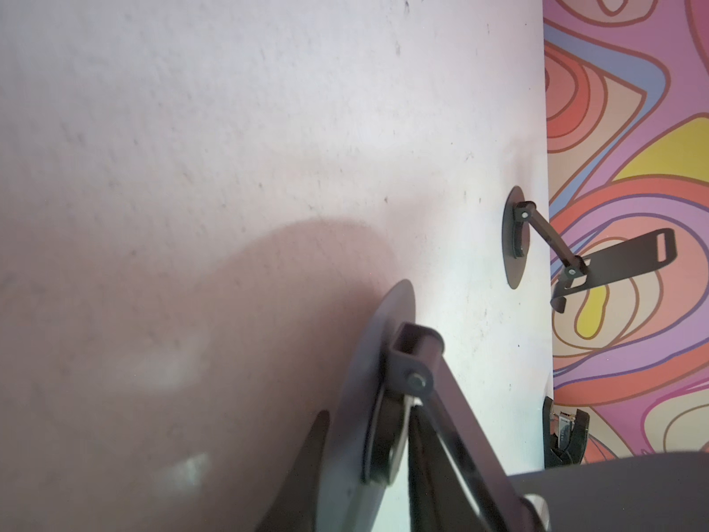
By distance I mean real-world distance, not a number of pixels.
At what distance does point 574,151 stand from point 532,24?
178 mm

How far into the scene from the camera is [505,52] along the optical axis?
233 millimetres

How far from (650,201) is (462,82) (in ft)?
1.177

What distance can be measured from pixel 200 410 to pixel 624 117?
20.04 inches

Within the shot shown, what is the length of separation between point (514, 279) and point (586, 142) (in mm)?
263

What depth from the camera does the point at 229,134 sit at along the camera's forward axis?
7.3cm

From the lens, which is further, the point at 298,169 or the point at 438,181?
the point at 438,181

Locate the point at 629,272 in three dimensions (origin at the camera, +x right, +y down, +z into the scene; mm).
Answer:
(206, 5, 219)

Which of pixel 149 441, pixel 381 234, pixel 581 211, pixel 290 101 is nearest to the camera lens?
pixel 149 441

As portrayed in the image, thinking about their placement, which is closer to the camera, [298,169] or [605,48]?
[298,169]

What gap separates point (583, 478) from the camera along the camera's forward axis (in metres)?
0.085

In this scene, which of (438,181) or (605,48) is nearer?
(438,181)

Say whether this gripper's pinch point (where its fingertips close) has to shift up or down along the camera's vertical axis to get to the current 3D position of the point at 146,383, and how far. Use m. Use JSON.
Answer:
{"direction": "up", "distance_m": 0.027}

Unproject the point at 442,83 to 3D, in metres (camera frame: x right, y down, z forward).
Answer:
(0.047, -0.091, 0.156)

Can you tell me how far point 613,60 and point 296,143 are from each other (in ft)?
1.527

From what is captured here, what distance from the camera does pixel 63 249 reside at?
0.052m

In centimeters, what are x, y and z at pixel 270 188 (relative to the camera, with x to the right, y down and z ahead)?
(-2.3, -2.0, 8.2)

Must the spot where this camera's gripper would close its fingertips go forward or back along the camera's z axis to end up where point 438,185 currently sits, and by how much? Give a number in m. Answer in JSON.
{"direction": "forward", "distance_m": 0.059}

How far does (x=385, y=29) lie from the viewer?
0.118 m

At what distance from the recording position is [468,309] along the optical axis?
19.1 cm

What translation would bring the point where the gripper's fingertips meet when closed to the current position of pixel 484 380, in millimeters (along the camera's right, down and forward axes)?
(94, 29, 122)

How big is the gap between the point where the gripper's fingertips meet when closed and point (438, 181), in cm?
11.7

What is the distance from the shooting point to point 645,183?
36.2 cm

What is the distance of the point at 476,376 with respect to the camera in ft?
0.670

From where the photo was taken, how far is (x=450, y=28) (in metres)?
0.161

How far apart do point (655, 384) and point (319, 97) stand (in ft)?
1.900

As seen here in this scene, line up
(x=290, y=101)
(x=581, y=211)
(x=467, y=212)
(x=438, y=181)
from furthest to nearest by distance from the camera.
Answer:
1. (x=581, y=211)
2. (x=467, y=212)
3. (x=438, y=181)
4. (x=290, y=101)
